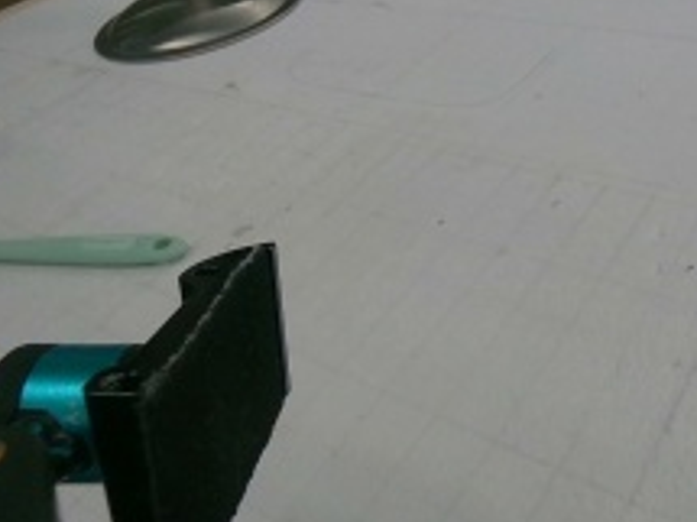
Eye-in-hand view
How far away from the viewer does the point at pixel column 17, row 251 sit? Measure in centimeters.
about 32.1 centimetres

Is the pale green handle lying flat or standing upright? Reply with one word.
Flat

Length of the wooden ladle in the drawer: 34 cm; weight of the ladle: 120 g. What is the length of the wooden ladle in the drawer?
The wooden ladle in the drawer is 34 cm long.

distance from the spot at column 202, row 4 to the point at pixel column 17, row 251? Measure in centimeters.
about 25.3 centimetres

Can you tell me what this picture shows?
A black gripper part with a shiny teal section reaches over a scuffed whitish surface, with a pale green handle and a rounded metal object partly in view.

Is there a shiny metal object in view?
Yes, a shiny metal object is partly visible at the top of the photo.

